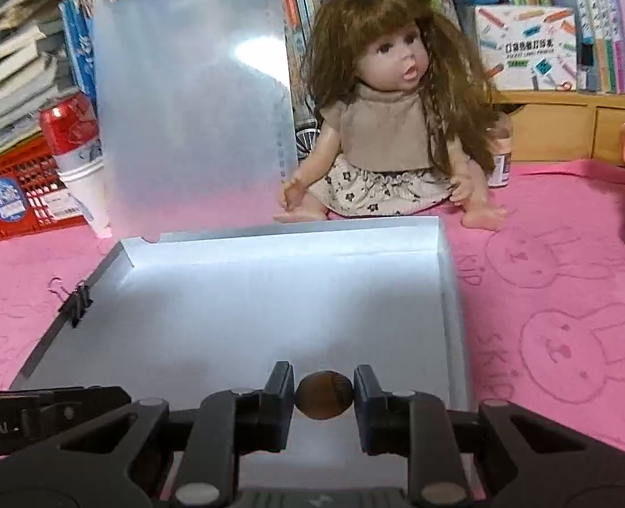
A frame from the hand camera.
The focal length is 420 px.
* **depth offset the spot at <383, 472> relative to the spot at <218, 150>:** -233 millimetres
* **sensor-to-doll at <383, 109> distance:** 365 millimetres
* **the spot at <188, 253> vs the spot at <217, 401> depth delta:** 289 millimetres
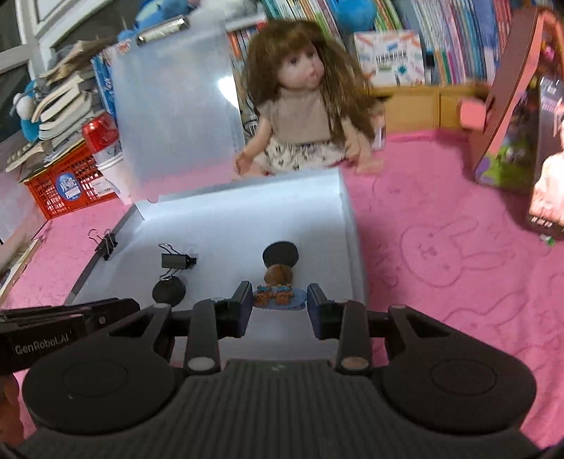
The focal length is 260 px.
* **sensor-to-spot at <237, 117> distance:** 378 millimetres
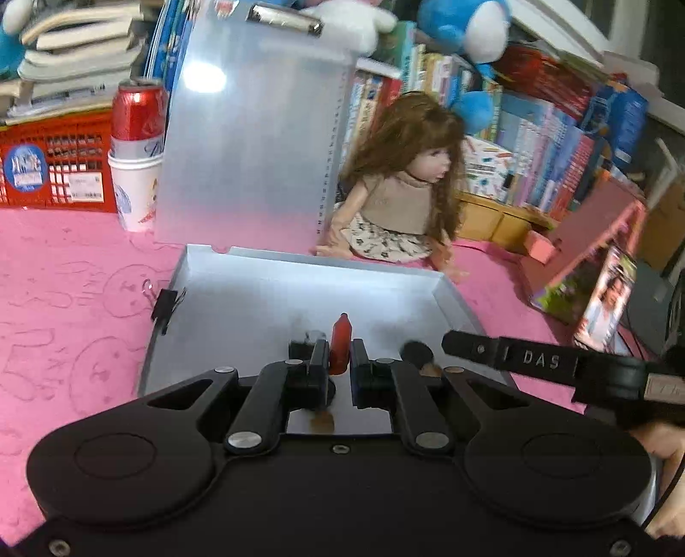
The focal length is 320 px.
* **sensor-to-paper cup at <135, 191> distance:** 309 millimetres
